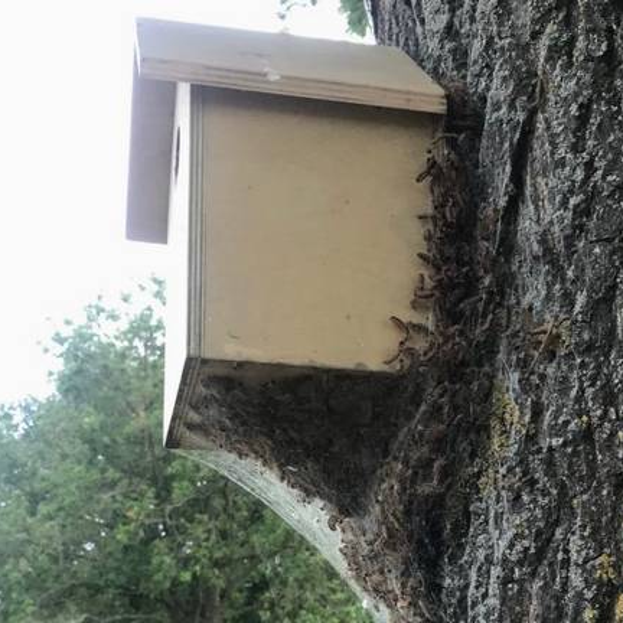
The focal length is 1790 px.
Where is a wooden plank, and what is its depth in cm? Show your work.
Position in the image: (284, 65)
Endpoints: (137, 45), (443, 91)
Size in pixels = √((443 − 137)² + (91 − 45)²) = 309 px
True size ≈ 20.0 cm
Depth = focal length × true size ÷ size in pixels = 1790 × 20.0 ÷ 309 = 115.9 cm
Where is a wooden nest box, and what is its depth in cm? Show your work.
Position in the image: (277, 204)
Endpoints: (225, 443), (283, 36)
Size in pixels = √((283 − 225)² + (443 − 36)²) = 411 px
True size ≈ 26.4 cm
Depth = focal length × true size ÷ size in pixels = 1790 × 26.4 ÷ 411 = 115.0 cm
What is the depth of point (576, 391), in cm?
100.3
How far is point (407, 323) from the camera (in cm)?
112.5
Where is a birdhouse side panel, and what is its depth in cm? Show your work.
Position in the image: (180, 268)
Endpoints: (175, 436), (183, 84)
Size in pixels = √((183 − 175)² + (436 − 84)²) = 352 px
True size ≈ 23.5 cm
Depth = focal length × true size ÷ size in pixels = 1790 × 23.5 ÷ 352 = 119.5 cm
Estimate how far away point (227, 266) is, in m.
1.118
